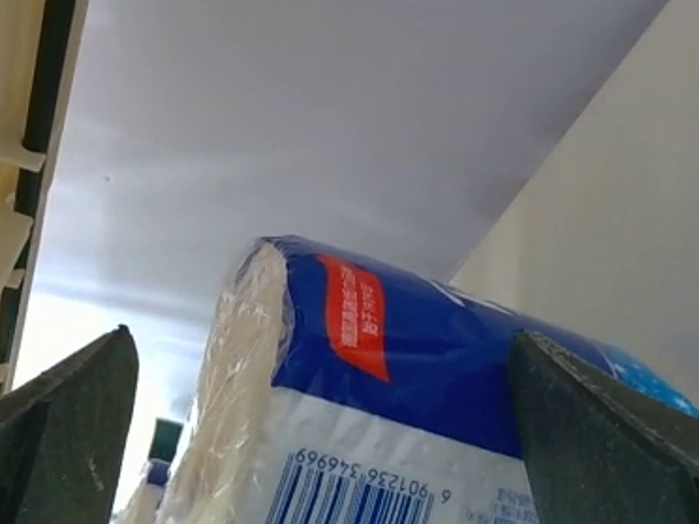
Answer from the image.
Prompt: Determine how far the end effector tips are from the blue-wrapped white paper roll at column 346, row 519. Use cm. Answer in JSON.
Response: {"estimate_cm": 3.6}

